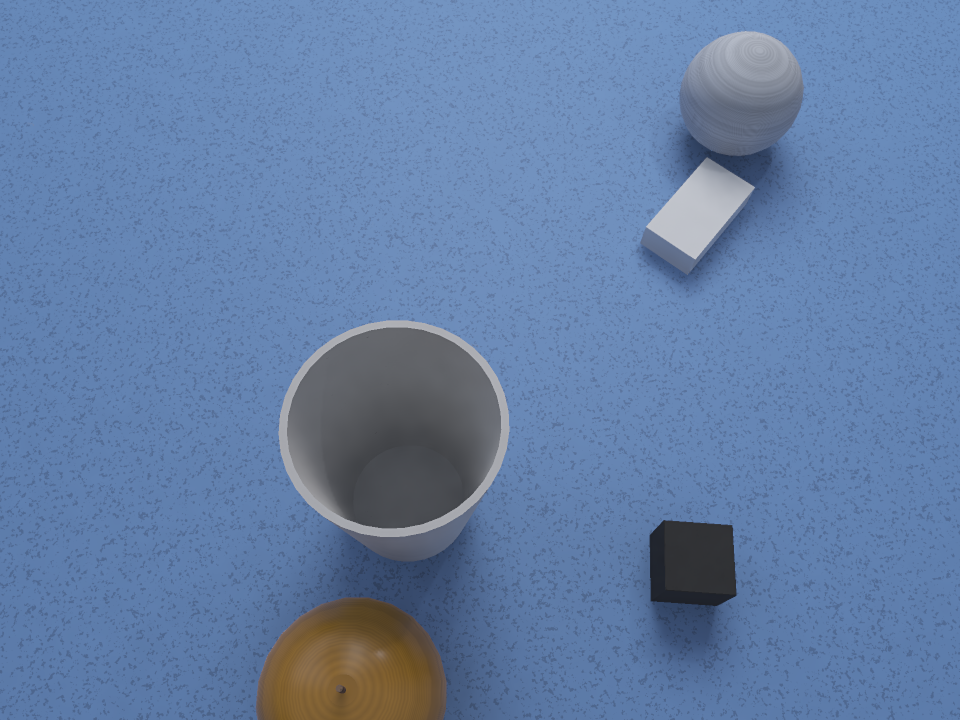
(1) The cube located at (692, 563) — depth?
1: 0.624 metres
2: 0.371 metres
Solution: 2: 0.371 metres
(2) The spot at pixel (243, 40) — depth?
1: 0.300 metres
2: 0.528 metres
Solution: 2: 0.528 metres
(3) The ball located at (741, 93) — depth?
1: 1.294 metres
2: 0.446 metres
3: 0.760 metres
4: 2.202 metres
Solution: 2: 0.446 metres
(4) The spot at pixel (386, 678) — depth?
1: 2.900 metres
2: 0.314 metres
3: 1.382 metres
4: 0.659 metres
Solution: 2: 0.314 metres
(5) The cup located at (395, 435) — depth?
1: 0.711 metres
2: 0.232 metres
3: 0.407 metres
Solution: 3: 0.407 metres
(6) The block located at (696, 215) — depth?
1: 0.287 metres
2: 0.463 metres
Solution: 2: 0.463 metres
